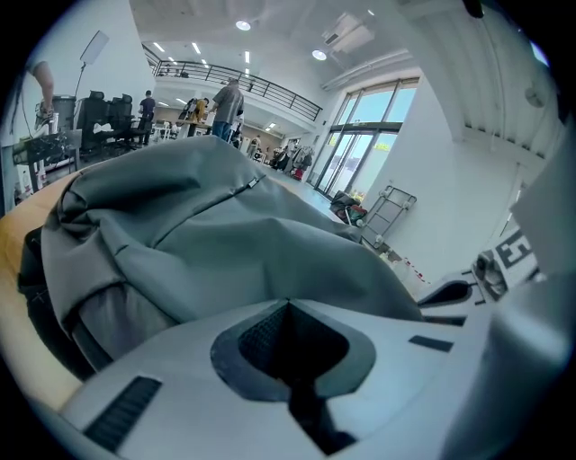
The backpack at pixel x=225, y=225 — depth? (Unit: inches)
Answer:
about 5.8 inches
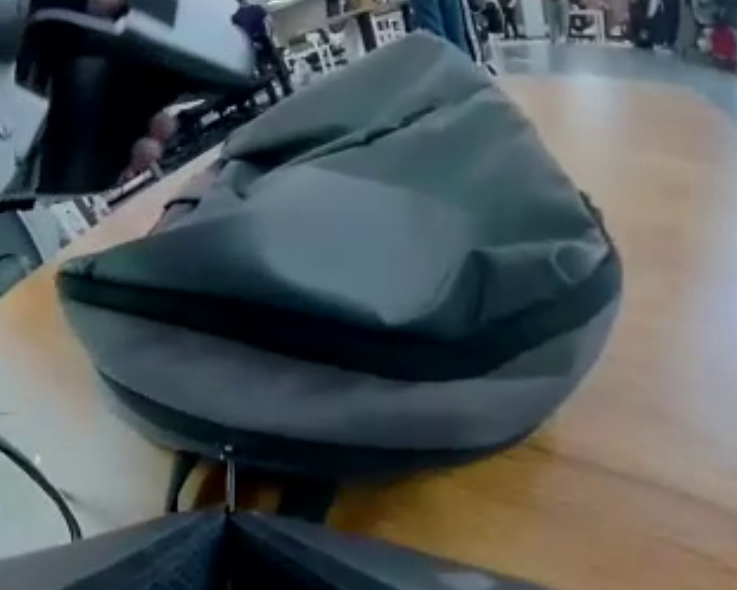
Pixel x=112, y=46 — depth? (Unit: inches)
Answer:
about 3.8 inches
